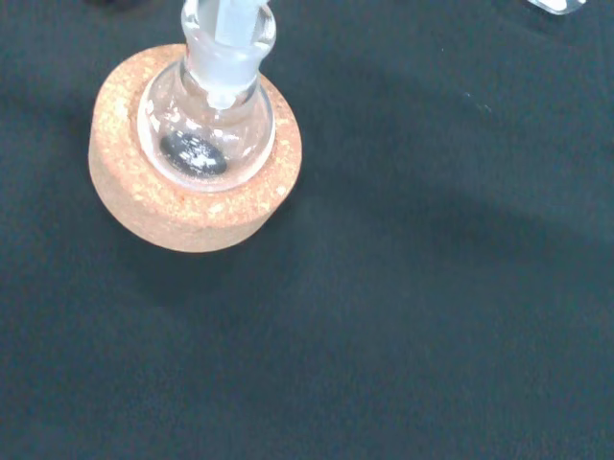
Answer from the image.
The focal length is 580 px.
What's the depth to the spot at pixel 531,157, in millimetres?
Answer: Close to 330 mm.
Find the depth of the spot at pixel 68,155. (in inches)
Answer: I'd say 8.9 in.
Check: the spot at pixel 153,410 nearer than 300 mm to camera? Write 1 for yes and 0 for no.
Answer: 1
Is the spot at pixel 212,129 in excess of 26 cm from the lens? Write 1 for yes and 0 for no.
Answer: 0
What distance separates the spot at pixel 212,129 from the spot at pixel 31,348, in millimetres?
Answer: Best guess: 95 mm.
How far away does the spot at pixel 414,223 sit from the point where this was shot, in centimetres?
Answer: The spot at pixel 414,223 sits about 28.1 cm away.
